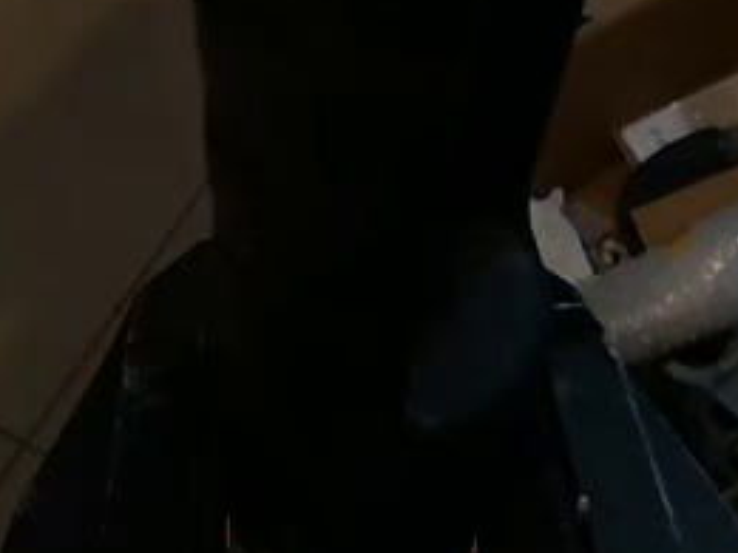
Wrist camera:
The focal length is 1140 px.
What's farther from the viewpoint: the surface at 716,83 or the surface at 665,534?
the surface at 716,83
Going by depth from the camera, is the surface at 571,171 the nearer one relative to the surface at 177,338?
no
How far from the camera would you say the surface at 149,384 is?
7.4 centimetres
